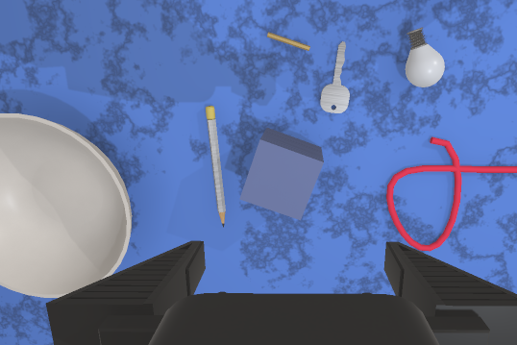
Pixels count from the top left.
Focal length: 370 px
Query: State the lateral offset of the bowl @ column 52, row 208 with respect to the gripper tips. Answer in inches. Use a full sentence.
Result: The side-to-side move that centers the gripper on the bowl @ column 52, row 208 is 8.3 inches left.
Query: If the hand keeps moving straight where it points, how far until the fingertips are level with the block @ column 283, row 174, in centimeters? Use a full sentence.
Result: The fingertips would come level with the block @ column 283, row 174 after a forward move of 12.3 centimeters.
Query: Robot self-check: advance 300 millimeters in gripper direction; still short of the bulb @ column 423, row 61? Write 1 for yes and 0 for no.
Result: 0
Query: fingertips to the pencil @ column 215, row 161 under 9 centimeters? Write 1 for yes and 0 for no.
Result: 0
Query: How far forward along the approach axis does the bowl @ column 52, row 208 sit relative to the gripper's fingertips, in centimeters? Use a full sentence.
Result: The gripper's remaining advance to be level with the bowl @ column 52, row 208 is 17.3 centimeters.
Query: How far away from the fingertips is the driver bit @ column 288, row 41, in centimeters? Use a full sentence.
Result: Measured at the fingertips, my distance to the driver bit @ column 288, row 41 is 18.7 centimeters.
